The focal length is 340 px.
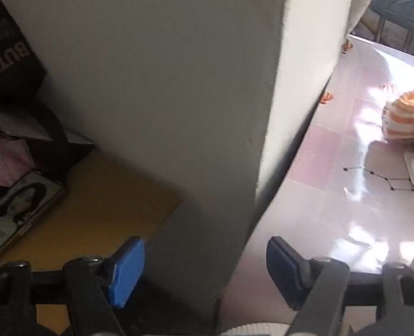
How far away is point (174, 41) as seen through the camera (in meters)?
0.240

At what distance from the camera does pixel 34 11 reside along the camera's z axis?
1.042 feet

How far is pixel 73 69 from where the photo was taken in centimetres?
33.8

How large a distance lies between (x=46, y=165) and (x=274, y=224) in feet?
0.876

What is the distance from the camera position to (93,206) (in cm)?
34.8

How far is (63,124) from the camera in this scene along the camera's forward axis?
42.9cm

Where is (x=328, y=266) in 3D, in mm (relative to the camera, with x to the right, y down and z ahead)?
(38, 30, 97)

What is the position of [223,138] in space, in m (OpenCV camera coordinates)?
(0.013, -0.024, 0.275)

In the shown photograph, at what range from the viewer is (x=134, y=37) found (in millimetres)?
260

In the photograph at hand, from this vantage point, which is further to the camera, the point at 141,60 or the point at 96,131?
the point at 96,131

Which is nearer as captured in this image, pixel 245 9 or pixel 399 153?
pixel 245 9

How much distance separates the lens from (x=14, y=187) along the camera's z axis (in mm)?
341

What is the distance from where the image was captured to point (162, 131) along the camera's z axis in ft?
1.031

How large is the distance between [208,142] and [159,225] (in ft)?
0.343

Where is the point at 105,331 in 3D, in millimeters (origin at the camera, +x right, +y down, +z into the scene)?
(-22, 36, 65)

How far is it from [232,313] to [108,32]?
0.251m

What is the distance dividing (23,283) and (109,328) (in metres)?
0.033

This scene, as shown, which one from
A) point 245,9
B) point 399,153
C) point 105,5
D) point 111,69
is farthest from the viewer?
point 399,153

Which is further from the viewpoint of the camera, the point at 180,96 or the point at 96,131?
the point at 96,131

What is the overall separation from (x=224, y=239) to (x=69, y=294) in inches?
11.44

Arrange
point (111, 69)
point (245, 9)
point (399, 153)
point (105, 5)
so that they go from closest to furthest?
1. point (245, 9)
2. point (105, 5)
3. point (111, 69)
4. point (399, 153)

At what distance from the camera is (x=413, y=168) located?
30.9 cm

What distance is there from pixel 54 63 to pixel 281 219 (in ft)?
0.995
